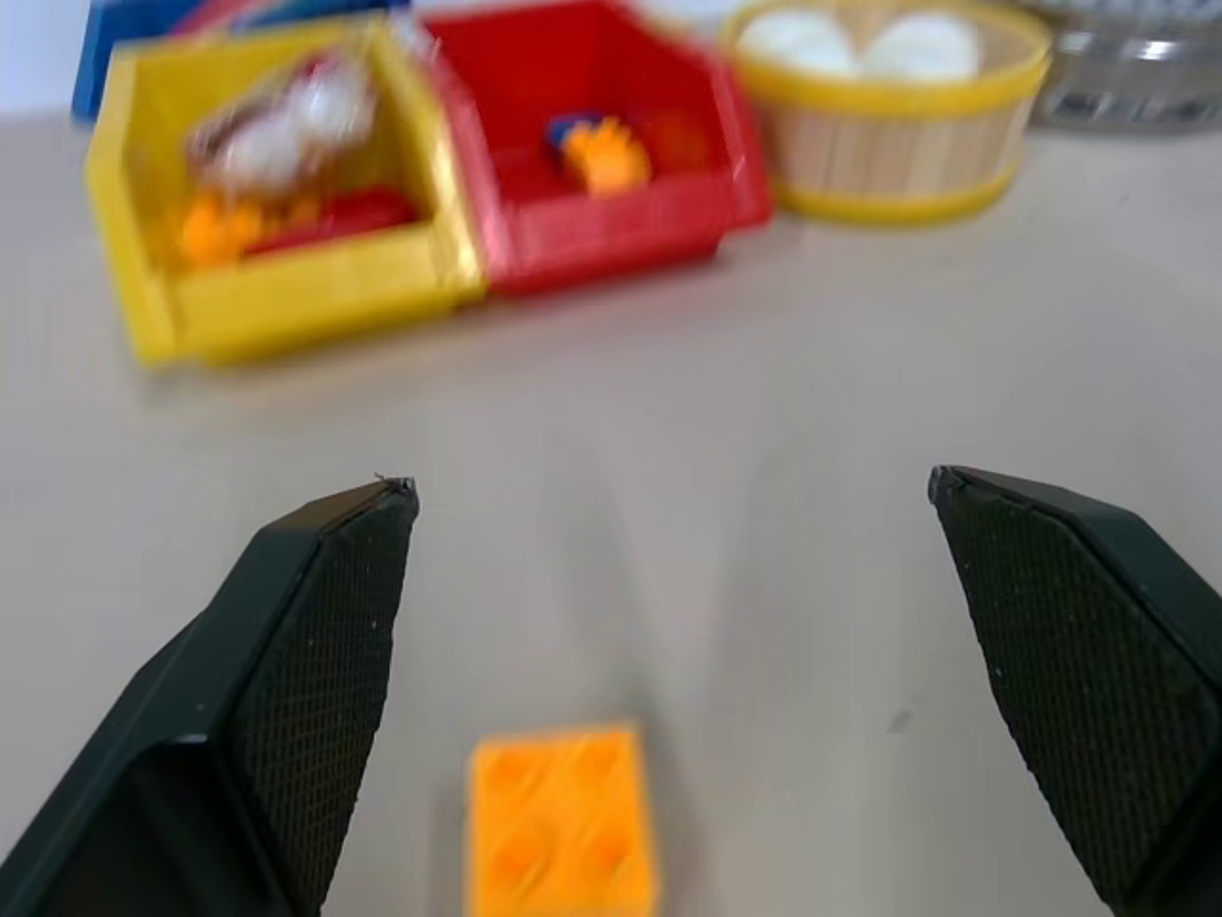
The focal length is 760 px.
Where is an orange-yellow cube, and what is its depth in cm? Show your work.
Pixel: (558, 822)
Endpoints: (466, 820), (653, 820)
Size in the image = 653 − 466 = 187 px
Actual size ≈ 3.3 cm
Distance from the camera = focal length × actual size / size in the image = 760 × 3.3 / 187 = 13.4 cm
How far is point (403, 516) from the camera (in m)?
0.099
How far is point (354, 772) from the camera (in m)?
0.076
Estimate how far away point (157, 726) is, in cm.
5.6
